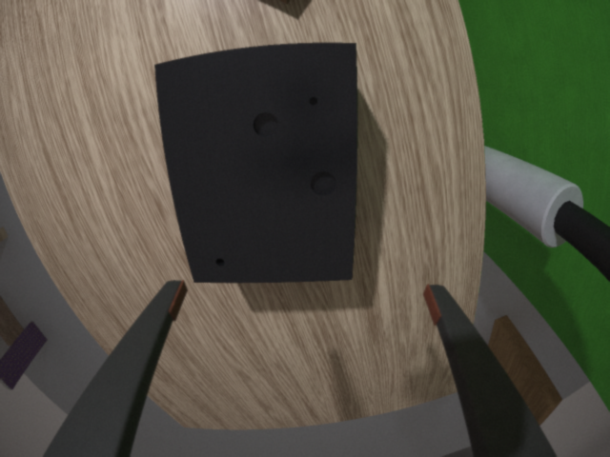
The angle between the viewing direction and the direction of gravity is 26°.
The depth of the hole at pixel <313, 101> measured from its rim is 0.7 centimetres.
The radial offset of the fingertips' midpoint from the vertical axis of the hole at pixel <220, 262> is 7.9 centimetres.
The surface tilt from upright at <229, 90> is 90°.
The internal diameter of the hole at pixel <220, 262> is 0.7 centimetres.
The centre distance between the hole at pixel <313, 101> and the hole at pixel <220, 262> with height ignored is 13.3 centimetres.
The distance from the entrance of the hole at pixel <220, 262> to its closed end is 0.9 centimetres.
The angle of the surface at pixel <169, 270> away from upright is 90°.
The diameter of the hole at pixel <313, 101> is 0.5 centimetres.
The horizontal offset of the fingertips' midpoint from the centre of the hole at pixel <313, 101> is 6.7 centimetres.
